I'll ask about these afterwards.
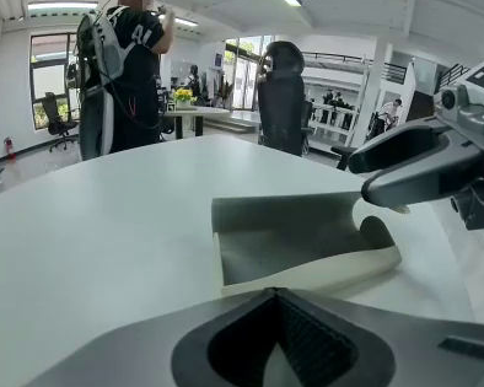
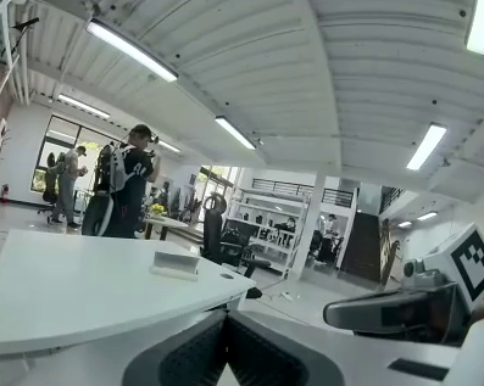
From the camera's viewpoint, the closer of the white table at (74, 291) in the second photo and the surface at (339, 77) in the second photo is the white table at (74, 291) in the second photo.
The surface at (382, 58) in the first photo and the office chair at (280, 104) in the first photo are 358.6 cm apart.
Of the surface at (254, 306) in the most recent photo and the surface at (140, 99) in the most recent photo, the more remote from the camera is the surface at (140, 99) in the most recent photo.
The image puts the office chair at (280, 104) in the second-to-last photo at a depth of 80.1 cm.
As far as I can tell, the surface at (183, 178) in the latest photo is 509.6 cm from the camera.
